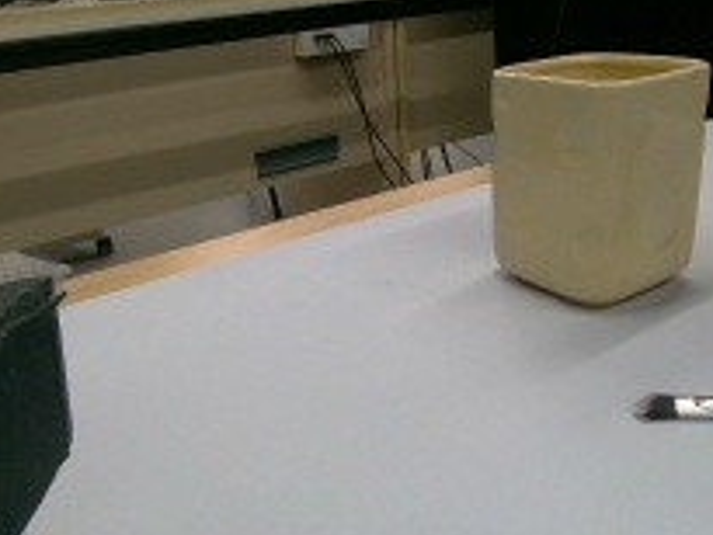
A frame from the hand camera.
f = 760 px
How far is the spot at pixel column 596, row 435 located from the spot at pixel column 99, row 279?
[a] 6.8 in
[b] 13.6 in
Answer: [b]
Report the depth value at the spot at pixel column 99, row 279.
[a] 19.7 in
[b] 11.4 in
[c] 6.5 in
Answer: [a]
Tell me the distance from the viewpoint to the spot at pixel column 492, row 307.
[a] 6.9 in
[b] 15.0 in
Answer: [b]
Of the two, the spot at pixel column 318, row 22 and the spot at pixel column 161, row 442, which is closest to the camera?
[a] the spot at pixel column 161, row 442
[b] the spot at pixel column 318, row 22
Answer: [a]
